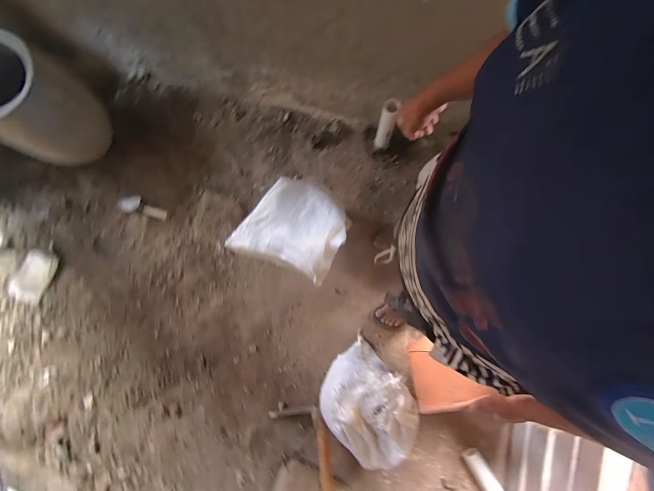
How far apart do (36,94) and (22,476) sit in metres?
1.423

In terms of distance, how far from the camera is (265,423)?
1.249 m

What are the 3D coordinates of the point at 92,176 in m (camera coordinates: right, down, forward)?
(-1.087, -0.321, 1.433)

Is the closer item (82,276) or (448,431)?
(448,431)

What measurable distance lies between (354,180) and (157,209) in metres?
0.932

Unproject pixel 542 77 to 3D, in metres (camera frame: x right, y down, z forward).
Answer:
(0.129, -0.100, 0.184)

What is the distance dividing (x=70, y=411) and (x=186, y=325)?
51.2cm

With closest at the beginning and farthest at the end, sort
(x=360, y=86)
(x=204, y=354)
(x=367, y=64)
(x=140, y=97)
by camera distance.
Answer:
(x=367, y=64) < (x=360, y=86) < (x=204, y=354) < (x=140, y=97)

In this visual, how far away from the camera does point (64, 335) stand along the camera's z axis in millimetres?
1283

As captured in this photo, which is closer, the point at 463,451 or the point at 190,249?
the point at 463,451

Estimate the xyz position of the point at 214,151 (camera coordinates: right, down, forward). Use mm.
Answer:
(-543, -456, 1495)

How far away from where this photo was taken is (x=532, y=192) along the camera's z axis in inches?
8.29

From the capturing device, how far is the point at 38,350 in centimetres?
126.8

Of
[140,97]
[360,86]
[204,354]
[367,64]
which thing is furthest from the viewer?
[140,97]

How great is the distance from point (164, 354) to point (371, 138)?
129.1 cm

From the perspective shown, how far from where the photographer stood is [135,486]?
116.2 cm

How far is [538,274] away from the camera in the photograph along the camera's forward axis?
0.203m

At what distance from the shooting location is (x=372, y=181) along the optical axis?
4.631 ft

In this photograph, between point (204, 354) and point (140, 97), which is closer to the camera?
point (204, 354)

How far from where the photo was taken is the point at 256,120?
4.858 feet

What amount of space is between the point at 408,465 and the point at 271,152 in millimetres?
1402

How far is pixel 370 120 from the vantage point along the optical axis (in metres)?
1.345

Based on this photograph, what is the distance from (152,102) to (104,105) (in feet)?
0.669
